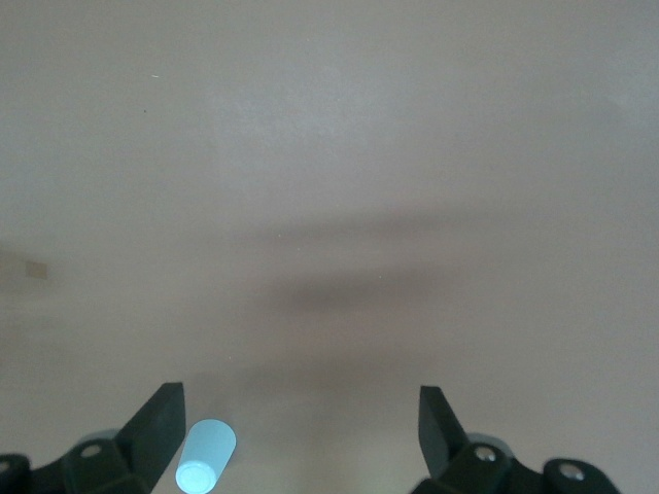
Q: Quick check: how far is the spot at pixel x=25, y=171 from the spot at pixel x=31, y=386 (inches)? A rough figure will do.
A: 13
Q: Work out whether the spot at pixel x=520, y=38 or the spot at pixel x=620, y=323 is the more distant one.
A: spot at pixel x=620, y=323
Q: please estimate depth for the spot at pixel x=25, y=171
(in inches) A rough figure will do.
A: 21
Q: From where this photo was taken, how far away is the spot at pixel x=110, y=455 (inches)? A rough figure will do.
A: 4
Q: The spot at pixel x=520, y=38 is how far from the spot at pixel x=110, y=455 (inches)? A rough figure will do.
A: 24
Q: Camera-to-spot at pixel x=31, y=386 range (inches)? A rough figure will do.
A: 24
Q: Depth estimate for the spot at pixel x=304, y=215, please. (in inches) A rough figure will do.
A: 22
